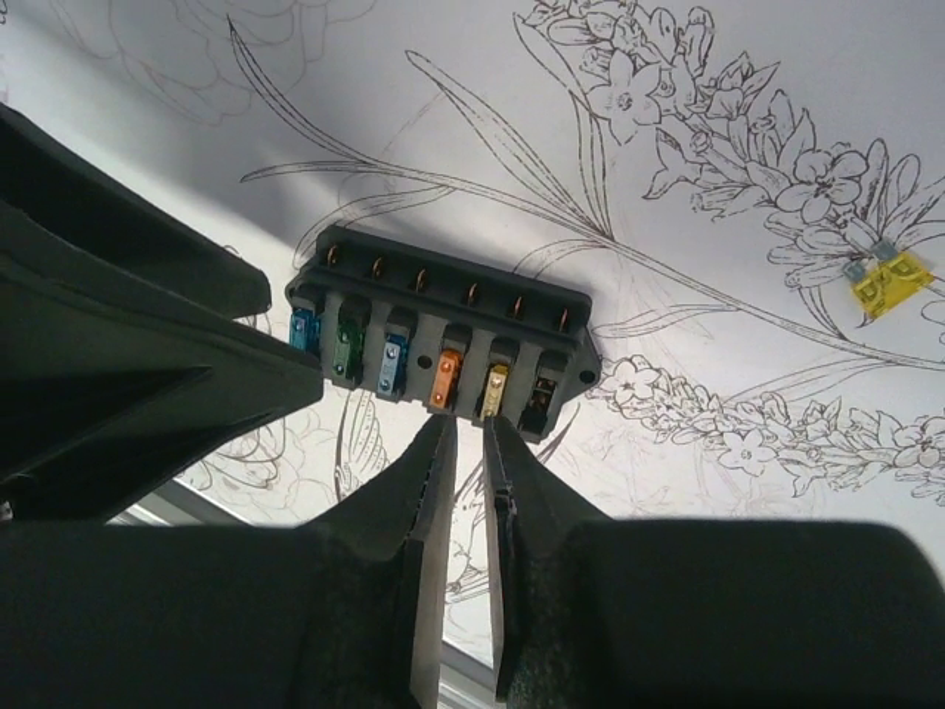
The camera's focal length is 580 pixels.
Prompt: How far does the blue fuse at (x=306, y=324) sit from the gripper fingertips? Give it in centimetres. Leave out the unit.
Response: 6.2

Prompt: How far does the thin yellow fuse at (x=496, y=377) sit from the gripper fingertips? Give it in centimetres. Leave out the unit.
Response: 3.1

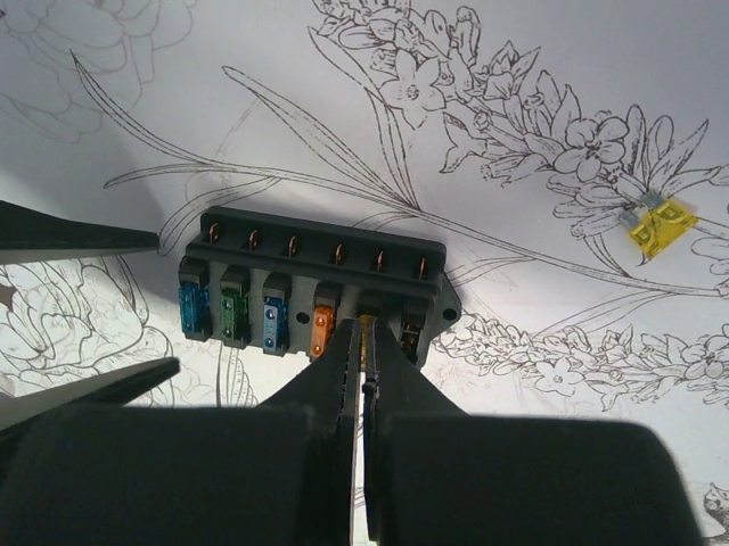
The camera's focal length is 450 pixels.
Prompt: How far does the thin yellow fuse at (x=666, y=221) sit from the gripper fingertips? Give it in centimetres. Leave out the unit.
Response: 11.3

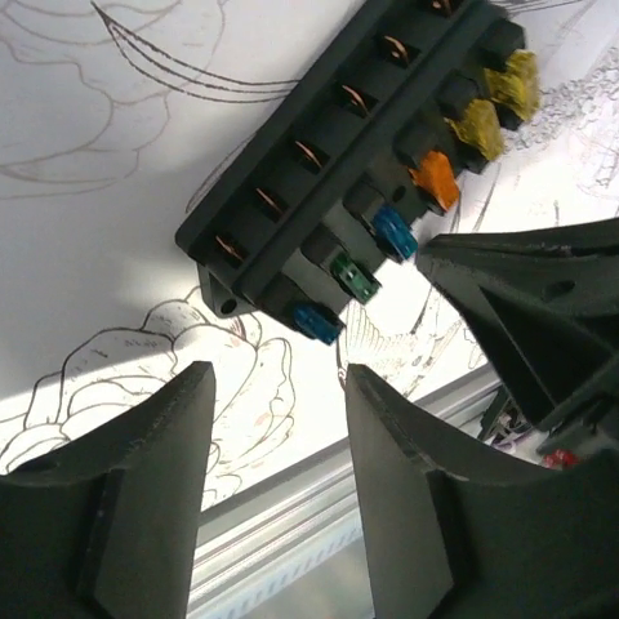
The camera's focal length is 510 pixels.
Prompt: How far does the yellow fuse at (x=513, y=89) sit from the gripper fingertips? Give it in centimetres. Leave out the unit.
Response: 9.9

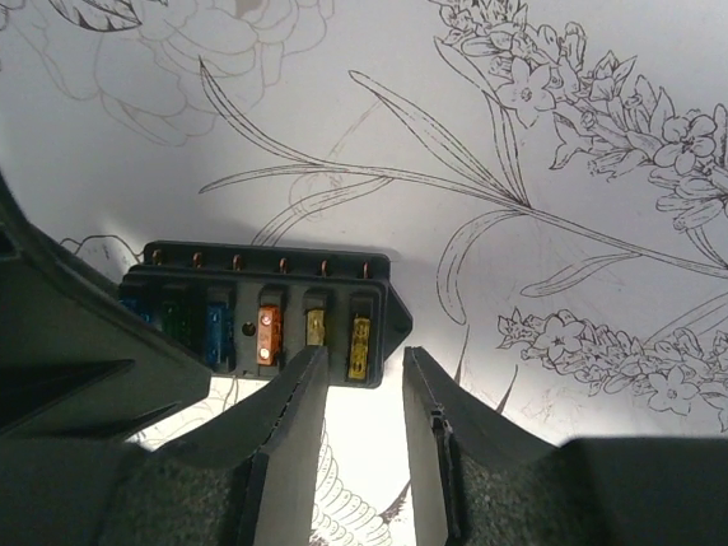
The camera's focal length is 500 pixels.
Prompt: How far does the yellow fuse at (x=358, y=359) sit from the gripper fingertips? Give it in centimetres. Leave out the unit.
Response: 2.5

